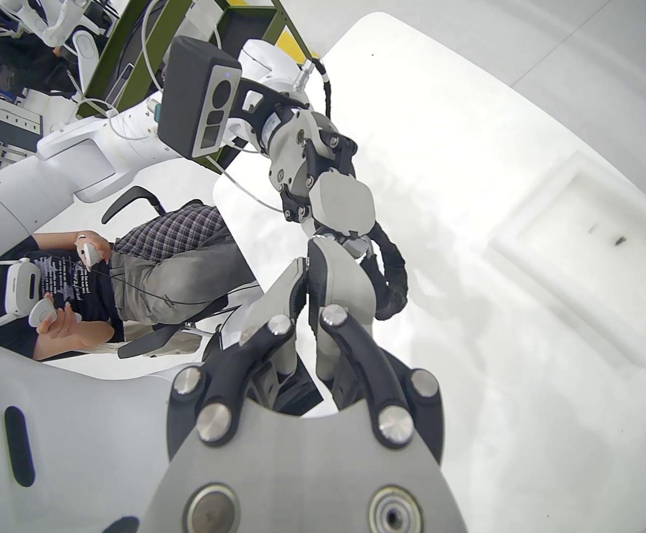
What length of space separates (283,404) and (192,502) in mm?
969

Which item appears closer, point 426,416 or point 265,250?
point 426,416

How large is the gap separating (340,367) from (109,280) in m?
0.97

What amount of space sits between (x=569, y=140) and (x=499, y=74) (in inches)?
34.04

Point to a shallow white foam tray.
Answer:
[570,243]

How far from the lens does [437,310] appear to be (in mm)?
397

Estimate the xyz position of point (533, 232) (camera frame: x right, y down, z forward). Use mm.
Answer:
(323, -33, 336)

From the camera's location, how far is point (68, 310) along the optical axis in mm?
687

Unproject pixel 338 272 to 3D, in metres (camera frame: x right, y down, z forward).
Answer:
(0.009, 0.007, 0.096)

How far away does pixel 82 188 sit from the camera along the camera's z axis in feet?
1.03

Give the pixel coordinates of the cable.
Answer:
(394,277)

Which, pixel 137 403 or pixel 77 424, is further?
pixel 137 403

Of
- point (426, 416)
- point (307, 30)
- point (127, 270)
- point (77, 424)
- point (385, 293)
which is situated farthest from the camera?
point (307, 30)

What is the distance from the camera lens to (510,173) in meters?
0.37

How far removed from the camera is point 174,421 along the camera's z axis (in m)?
0.06

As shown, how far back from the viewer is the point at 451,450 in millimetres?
360

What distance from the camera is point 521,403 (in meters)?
0.33

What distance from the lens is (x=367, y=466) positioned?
0.175 ft

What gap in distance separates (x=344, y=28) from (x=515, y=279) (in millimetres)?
1518
